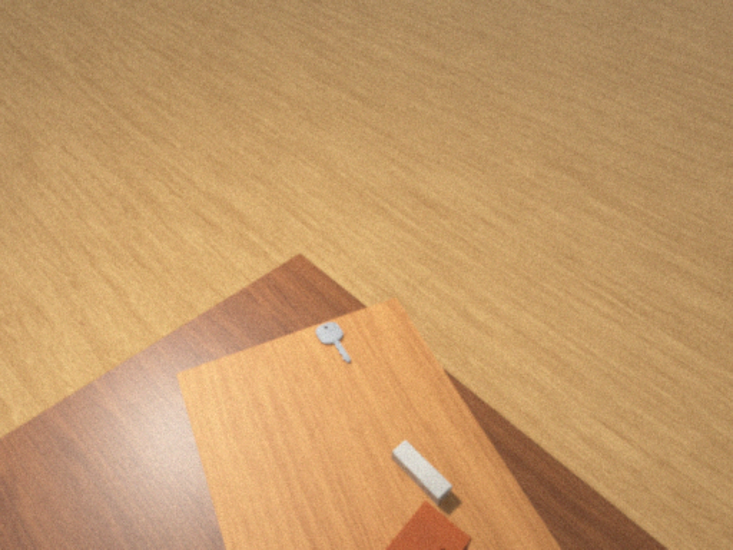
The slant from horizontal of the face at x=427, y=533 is 0 deg.
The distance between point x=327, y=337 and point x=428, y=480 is 19.8 cm.
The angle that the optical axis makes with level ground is 47 deg.
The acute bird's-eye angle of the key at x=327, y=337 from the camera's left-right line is 60 deg.
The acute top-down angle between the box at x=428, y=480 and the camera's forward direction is 42 deg.
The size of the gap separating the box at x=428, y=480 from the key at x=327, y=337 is 11.3 cm.
